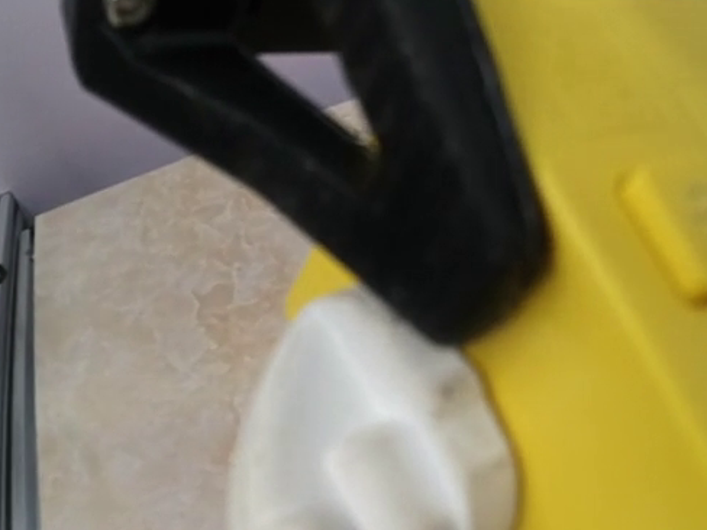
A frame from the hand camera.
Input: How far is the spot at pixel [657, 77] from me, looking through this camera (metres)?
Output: About 0.064 m.
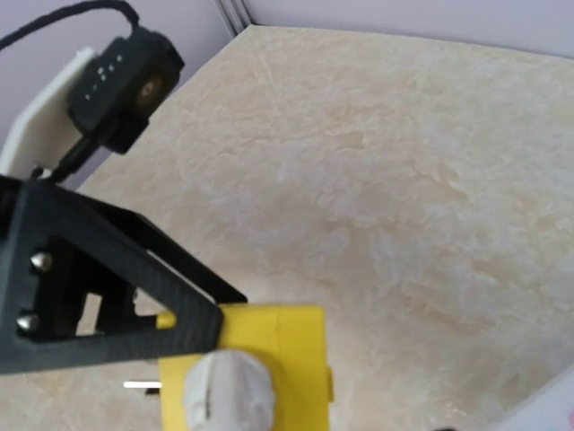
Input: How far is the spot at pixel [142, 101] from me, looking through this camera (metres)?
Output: About 0.195 m.
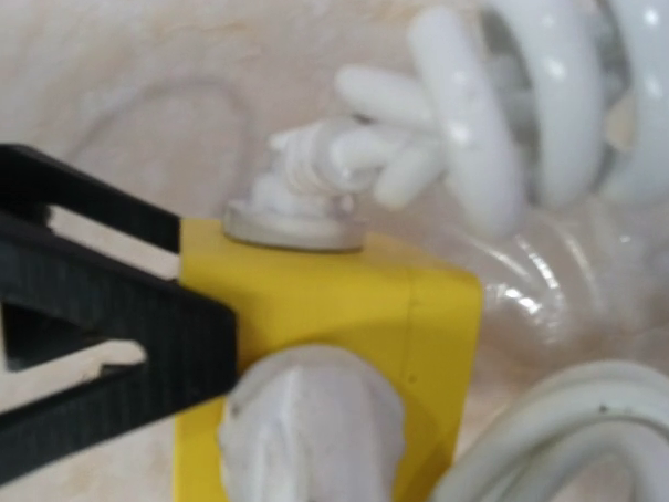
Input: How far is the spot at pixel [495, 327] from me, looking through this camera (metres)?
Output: About 0.182 m.
